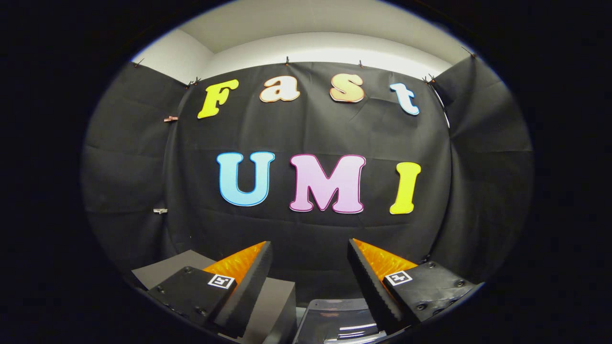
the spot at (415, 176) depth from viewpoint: 27in
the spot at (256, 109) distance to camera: 30in
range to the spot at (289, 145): 29in
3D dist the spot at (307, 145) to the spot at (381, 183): 17in
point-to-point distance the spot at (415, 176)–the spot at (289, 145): 28in
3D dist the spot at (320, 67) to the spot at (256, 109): 21in
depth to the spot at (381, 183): 28in
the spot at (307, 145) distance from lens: 29in
